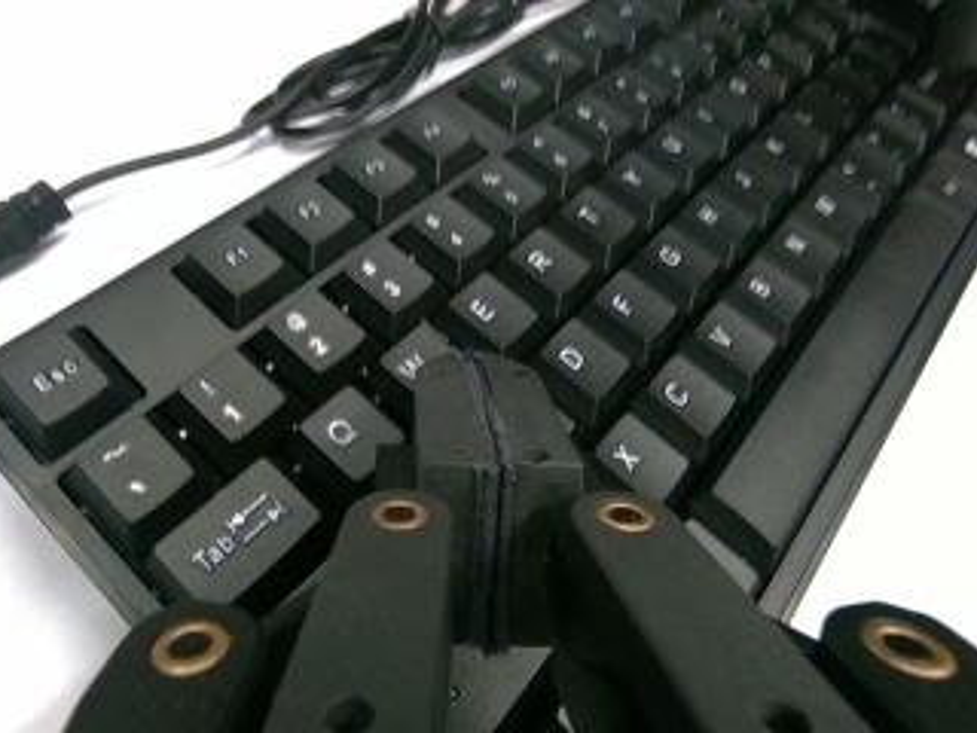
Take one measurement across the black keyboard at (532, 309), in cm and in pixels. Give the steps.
True span ≈ 19.5 cm
Edges: (58, 314), (950, 306)
Span in the image = √((950 − 58)² + (314 − 306)²) = 892 px
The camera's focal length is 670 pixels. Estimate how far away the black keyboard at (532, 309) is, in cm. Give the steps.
Distance from the camera = focal length × true span ÷ span in the image = 670 × 19.5 ÷ 892 = 14.6 cm
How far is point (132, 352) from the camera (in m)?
0.116
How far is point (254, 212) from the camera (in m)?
0.138
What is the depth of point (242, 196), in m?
0.165
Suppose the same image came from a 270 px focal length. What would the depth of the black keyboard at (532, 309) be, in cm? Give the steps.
Distance from the camera = focal length × true span ÷ span in the image = 270 × 19.5 ÷ 892 = 5.9 cm
